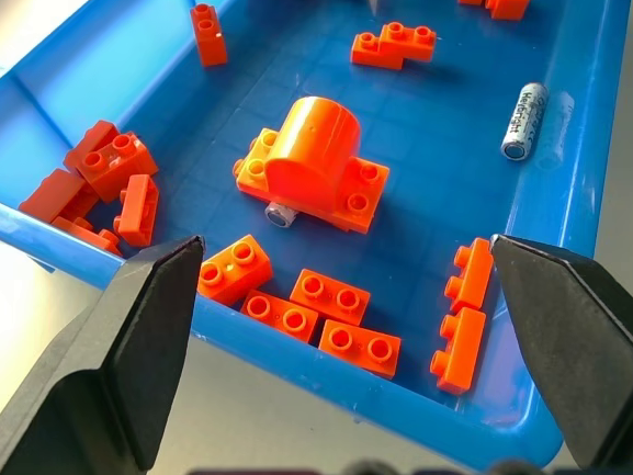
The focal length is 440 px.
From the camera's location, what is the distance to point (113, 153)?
0.178 meters

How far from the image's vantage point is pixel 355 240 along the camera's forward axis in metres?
0.178

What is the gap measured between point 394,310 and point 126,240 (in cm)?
10.7

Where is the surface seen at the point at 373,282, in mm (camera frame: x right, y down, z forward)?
(22, 18, 169)

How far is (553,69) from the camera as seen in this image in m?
0.216

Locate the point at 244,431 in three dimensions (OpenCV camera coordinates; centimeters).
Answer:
(-2.6, 6.9, 15.4)

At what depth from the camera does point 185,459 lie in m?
0.151

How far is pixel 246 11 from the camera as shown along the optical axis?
0.247 m

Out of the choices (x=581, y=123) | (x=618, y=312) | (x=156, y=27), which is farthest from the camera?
(x=156, y=27)

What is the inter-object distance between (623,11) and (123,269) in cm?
20.1

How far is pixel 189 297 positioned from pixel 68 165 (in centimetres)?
12.0

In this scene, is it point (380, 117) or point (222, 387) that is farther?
point (380, 117)

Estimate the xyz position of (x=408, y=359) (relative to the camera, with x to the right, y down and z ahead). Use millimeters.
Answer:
(32, 43, 153)

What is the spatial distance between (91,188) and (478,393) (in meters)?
0.167

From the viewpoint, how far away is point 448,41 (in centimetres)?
23.4

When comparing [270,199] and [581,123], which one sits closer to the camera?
[581,123]

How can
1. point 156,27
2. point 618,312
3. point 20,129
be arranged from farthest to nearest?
point 156,27 → point 20,129 → point 618,312

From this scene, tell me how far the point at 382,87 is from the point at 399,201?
0.069 metres

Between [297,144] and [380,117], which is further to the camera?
[380,117]

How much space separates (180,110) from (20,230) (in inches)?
4.26

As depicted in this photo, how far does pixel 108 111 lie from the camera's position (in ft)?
0.656

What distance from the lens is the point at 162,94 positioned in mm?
218

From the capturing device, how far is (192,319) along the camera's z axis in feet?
0.360
